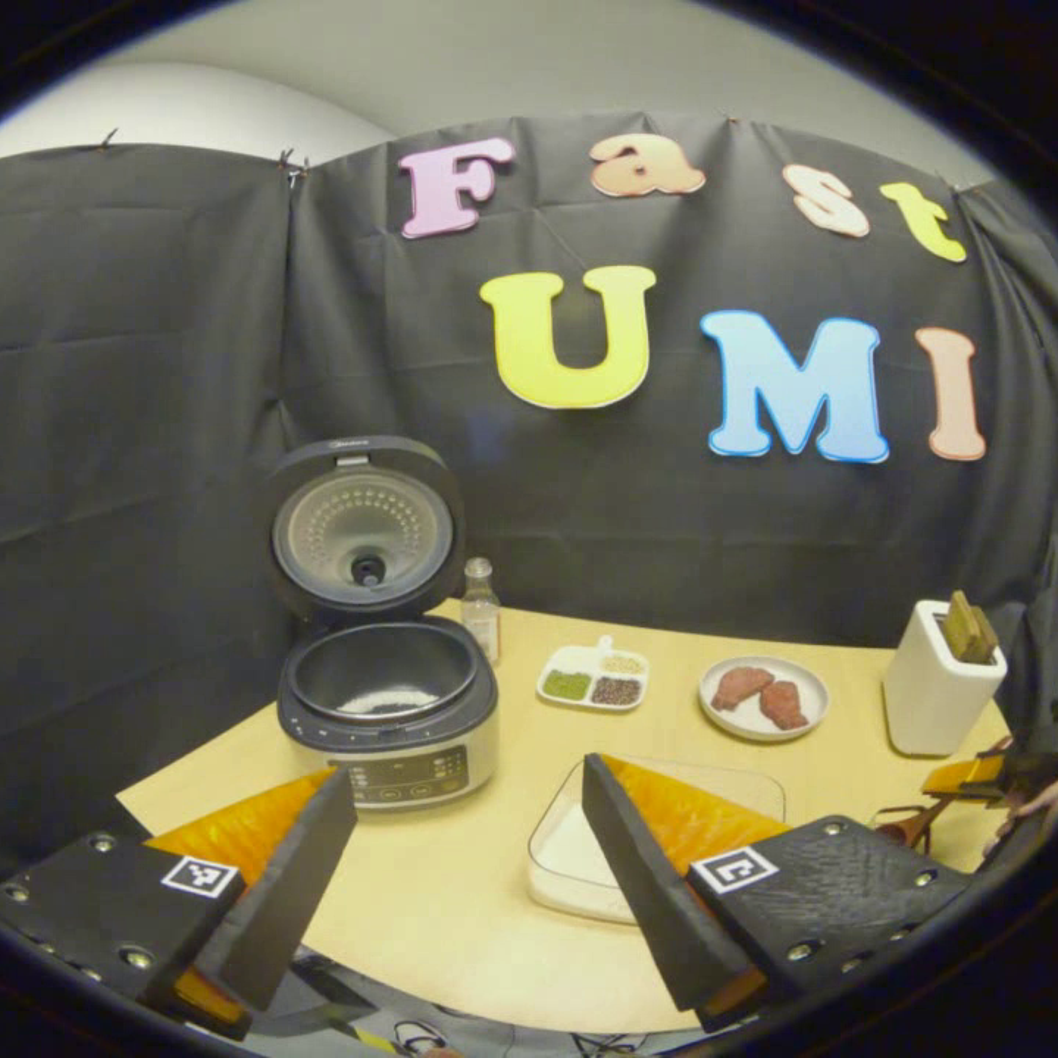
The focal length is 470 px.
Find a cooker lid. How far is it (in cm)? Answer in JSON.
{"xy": [363, 490], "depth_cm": 54.0}
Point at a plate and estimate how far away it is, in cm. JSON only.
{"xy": [741, 717], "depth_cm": 55.4}
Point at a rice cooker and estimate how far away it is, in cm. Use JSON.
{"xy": [388, 681], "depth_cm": 61.6}
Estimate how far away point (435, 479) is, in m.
0.53
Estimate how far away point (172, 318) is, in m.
0.79
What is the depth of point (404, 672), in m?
0.61
